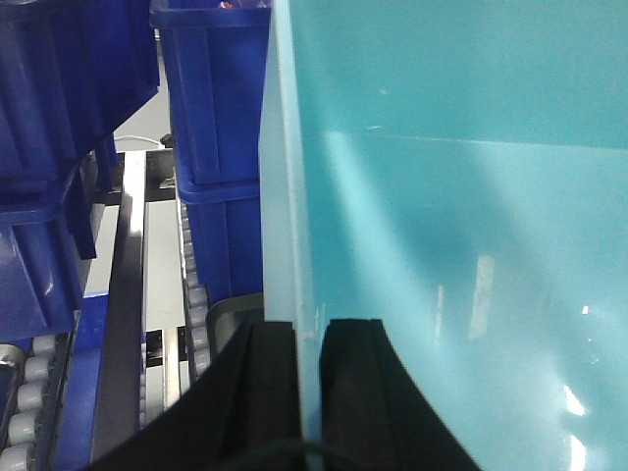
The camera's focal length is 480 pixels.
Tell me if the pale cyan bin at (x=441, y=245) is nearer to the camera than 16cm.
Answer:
no
